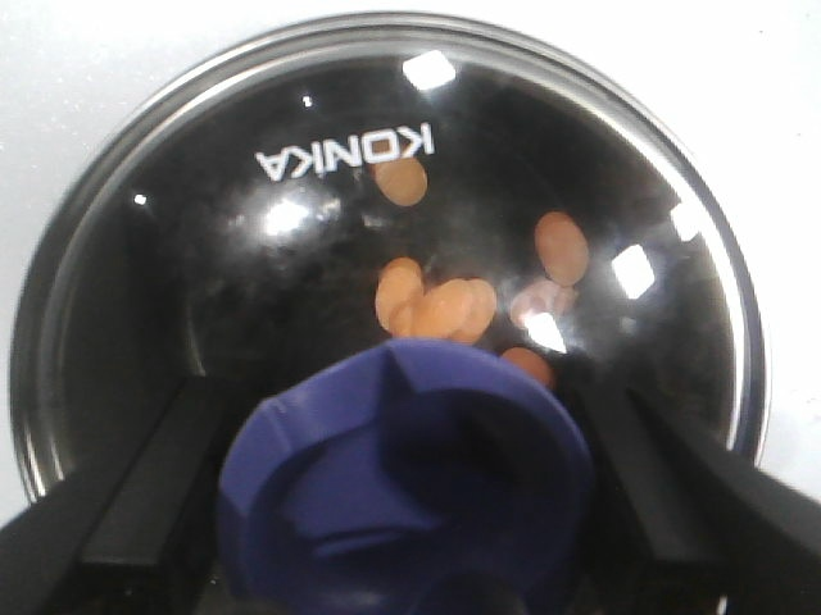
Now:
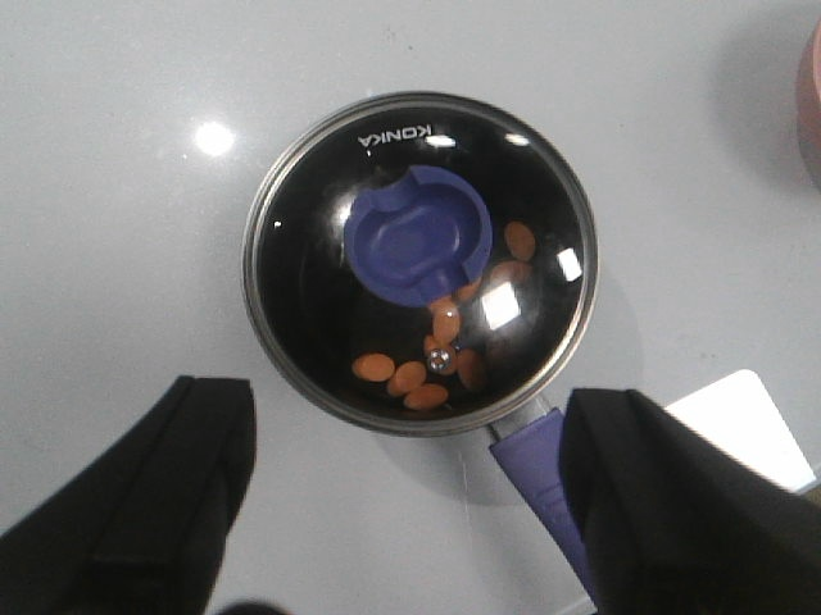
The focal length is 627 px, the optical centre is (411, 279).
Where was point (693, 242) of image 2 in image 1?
out of view
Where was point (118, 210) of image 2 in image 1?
out of view
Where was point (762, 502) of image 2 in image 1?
on the gripper
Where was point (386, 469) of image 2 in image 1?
hidden
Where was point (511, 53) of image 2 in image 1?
out of view
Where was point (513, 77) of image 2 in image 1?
out of view
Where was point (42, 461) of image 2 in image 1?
out of view
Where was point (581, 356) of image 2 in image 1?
hidden
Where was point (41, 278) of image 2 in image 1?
out of view
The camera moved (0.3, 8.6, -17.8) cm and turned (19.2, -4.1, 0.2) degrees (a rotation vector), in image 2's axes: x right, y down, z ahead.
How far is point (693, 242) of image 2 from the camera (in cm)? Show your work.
Same point in image 1: out of view, so can't triangulate
Depth ≈ 39.0 cm
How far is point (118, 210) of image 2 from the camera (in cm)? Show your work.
Same point in image 1: out of view, so can't triangulate
Depth ≈ 40.6 cm
